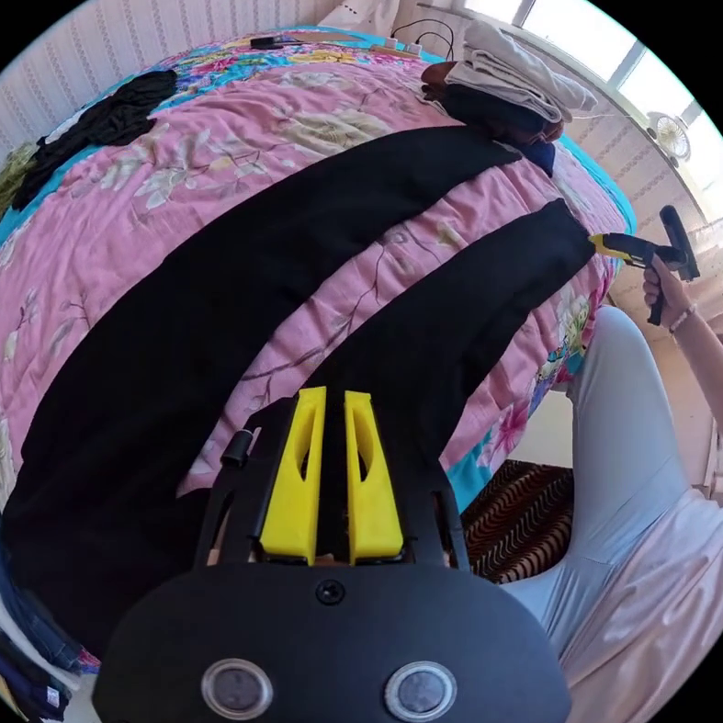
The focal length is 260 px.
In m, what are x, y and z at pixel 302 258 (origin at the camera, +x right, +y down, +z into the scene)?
(-0.062, -0.112, 0.266)

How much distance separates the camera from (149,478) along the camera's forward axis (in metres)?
0.184

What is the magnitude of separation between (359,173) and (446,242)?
0.154 meters

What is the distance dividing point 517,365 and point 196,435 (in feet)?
1.212

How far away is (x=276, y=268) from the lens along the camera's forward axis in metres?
0.256

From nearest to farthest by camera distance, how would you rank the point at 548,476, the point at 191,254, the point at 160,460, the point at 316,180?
the point at 160,460
the point at 191,254
the point at 316,180
the point at 548,476

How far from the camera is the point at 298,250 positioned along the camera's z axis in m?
0.266

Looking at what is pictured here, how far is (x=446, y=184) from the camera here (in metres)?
0.339

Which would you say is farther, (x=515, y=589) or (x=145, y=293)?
(x=515, y=589)

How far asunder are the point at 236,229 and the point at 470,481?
43.0 cm

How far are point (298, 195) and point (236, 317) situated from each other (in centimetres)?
18.0

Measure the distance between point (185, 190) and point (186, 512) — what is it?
433mm

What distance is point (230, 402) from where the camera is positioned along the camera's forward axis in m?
0.225

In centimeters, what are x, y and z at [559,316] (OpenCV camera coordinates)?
(31.3, -7.8, 34.1)

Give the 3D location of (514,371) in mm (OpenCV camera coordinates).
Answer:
(190, 8, 292)

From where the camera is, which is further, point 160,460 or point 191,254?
point 191,254

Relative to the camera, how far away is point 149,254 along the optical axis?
0.814ft

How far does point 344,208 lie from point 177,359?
257mm

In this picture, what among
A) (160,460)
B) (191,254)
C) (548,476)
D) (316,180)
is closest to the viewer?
(160,460)

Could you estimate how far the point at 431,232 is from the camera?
0.324 metres

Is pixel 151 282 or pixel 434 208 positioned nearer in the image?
pixel 151 282

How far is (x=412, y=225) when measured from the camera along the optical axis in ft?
1.059

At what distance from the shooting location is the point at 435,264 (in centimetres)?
31.0
